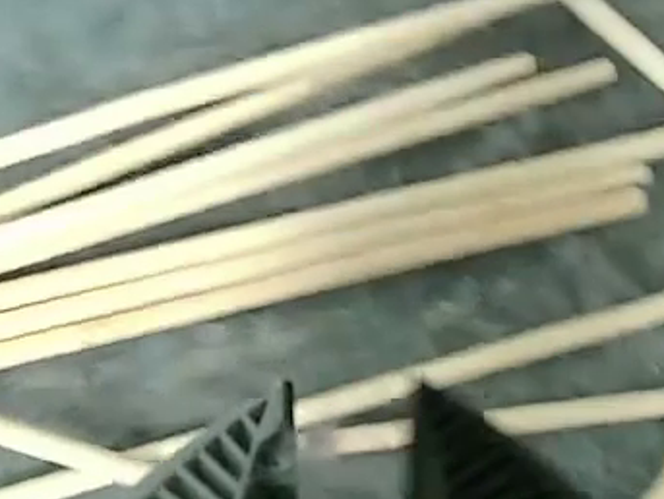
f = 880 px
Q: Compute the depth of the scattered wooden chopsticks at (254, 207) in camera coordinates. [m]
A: 0.166 meters
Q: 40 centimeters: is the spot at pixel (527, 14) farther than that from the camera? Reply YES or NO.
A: NO
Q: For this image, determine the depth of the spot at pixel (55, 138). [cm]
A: 16.5 centimeters
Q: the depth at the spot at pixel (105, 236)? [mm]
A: 165 millimeters
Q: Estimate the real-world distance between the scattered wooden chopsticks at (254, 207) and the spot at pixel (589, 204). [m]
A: 0.063 meters
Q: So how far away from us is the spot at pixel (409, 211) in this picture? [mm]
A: 165 millimeters
